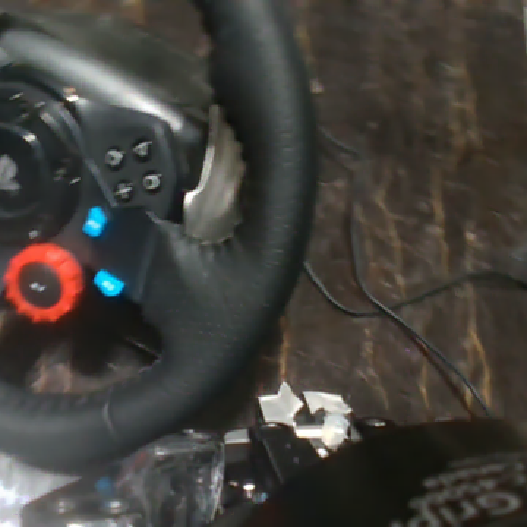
How much jaw opening does the red round knob require, in millimeters? No need to be exact. Say it as you would aloud. -> thirty-seven millimetres
Estimate depth: the red round knob. (in millimeters) No need to be exact. Say it as you would aloud. -> three hundred millimetres
